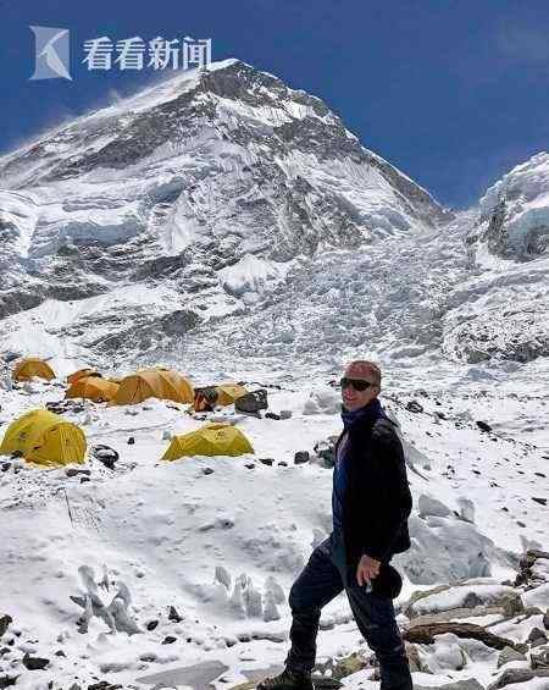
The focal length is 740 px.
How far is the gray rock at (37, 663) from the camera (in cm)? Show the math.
Edge pixels: (22, 658), (48, 666)
True size ≈ 28.7 cm
Size in pixels = √((48 - 22)² + (666 - 658)²) = 27 px
Distance = focal length · true size / size in pixels = 740 · 28.7 / 27 = 786.6 cm
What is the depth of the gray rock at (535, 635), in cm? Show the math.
Edge pixels: (528, 634), (546, 643)
True size ≈ 17.3 cm
Size in pixels = √((546 - 528)² + (643 - 634)²) = 20 px
Distance = focal length · true size / size in pixels = 740 · 17.3 / 20 = 640.1 cm
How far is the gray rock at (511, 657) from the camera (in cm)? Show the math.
Edge pixels: (496, 664), (525, 655)
True size ≈ 24.5 cm
Size in pixels = √((525 - 496)² + (664 - 655)²) = 30 px
Distance = focal length · true size / size in pixels = 740 · 24.5 / 30 = 604.3 cm
